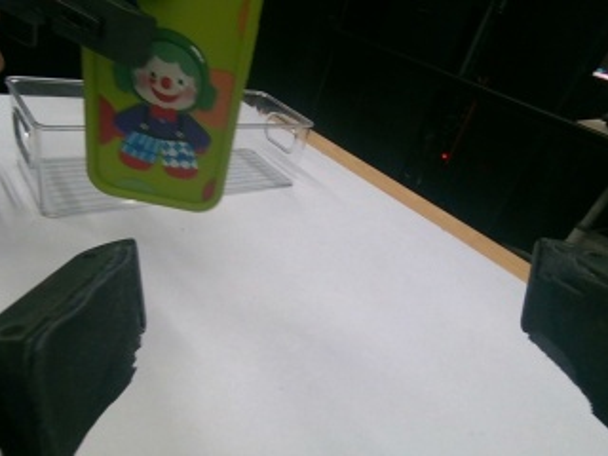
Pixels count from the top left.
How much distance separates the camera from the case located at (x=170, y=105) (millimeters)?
200
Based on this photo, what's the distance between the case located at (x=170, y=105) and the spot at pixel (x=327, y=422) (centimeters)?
18.7
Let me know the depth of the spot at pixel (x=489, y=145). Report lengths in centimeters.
181.9
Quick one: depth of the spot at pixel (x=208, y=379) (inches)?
9.0
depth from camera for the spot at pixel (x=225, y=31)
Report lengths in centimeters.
18.2
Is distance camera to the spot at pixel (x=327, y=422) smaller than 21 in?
yes
